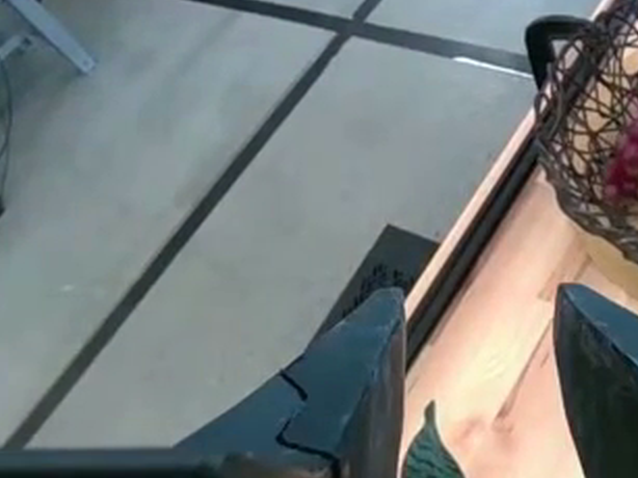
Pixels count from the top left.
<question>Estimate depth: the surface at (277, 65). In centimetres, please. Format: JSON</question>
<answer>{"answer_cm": 242.1}</answer>
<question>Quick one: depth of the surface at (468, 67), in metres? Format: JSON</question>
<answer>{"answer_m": 1.995}</answer>
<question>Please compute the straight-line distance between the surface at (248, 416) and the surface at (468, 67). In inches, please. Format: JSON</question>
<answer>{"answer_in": 80.9}</answer>
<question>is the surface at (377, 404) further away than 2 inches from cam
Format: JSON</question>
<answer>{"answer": true}</answer>
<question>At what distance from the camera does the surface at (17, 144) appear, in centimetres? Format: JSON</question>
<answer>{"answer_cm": 287.7}</answer>
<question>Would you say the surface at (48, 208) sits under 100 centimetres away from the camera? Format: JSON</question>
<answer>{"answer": false}</answer>
